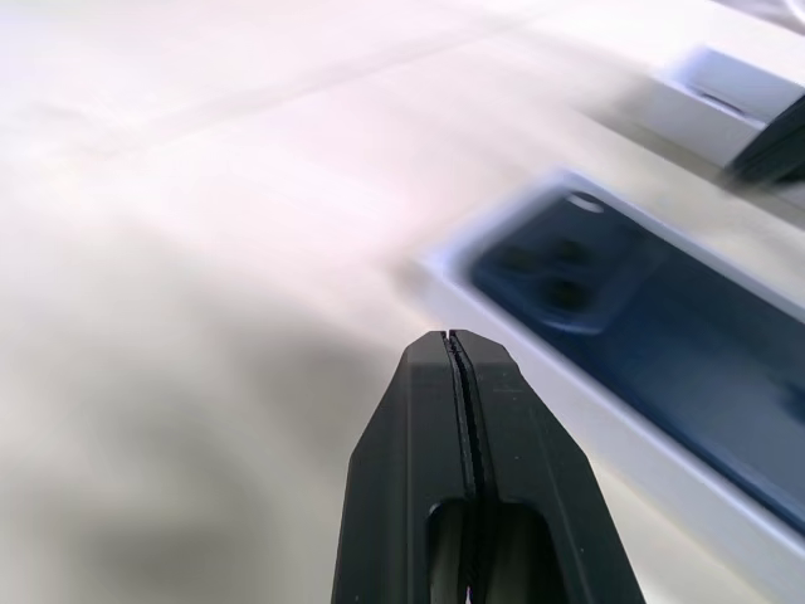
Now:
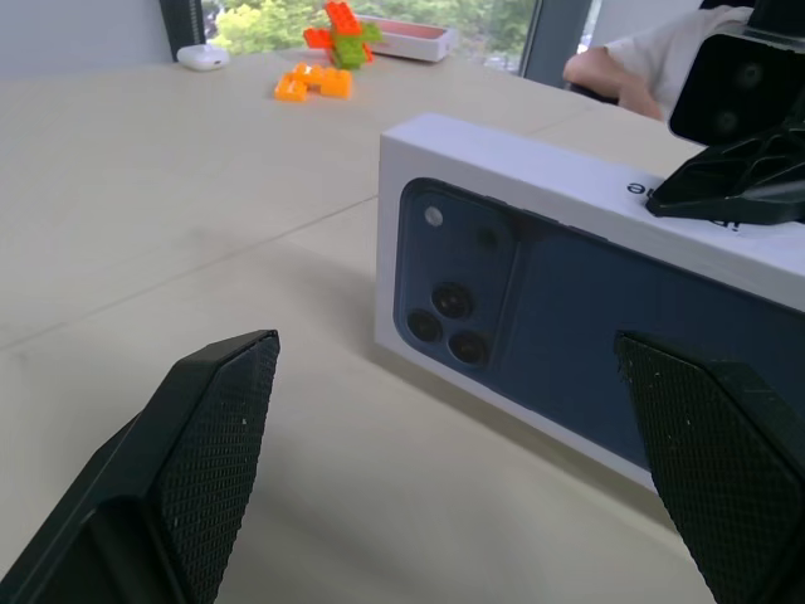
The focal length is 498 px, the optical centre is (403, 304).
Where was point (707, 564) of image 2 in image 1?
on the gripper
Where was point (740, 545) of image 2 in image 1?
on the gripper
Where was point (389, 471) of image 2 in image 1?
[294, 572]
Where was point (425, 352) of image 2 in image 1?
moved
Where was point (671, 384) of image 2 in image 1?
on the gripper
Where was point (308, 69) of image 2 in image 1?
out of view
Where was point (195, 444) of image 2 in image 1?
on the gripper
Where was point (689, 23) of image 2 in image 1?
out of view
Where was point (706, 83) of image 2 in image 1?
out of view
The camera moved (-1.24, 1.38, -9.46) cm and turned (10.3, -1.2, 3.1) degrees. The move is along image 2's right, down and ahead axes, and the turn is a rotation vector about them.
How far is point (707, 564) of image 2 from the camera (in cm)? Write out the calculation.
Match in image 1: it moves with the camera, so can't triangulate
Depth by eye: about 7.1 cm
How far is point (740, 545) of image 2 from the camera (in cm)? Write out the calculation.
Match in image 1: it moves with the camera, so can't triangulate
Depth by eye: about 6.5 cm
